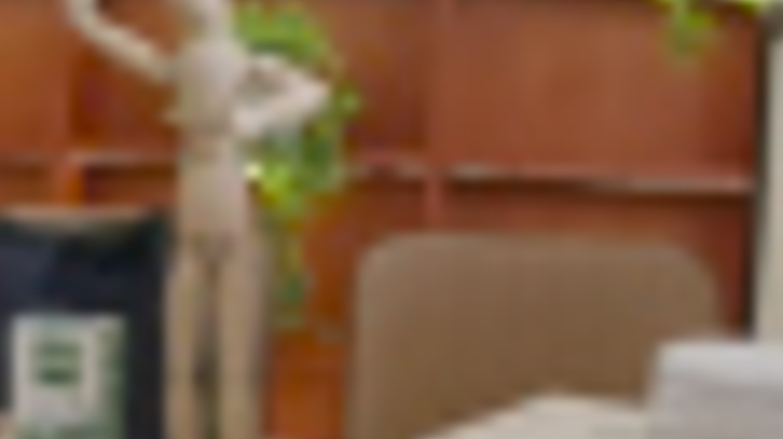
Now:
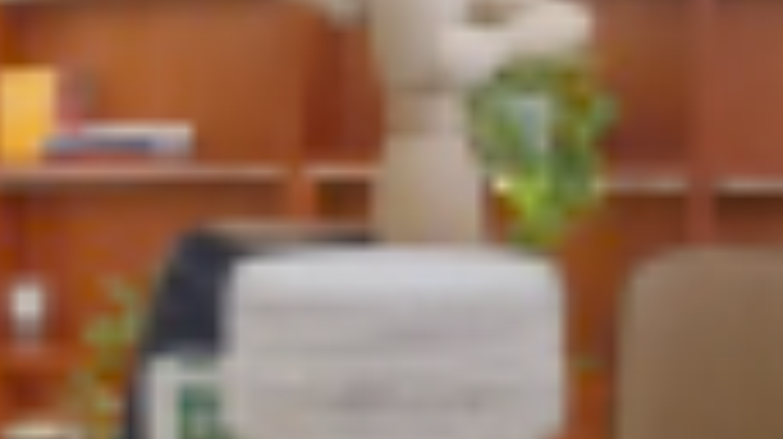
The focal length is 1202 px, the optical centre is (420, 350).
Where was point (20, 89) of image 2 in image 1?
out of view
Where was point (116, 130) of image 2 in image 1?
out of view
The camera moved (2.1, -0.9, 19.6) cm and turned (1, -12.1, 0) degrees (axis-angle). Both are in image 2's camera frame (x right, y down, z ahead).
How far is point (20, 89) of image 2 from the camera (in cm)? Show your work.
Same point in image 1: out of view, so can't triangulate
Depth ~ 254.2 cm
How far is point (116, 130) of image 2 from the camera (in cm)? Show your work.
Same point in image 1: out of view, so can't triangulate
Depth ~ 256.8 cm
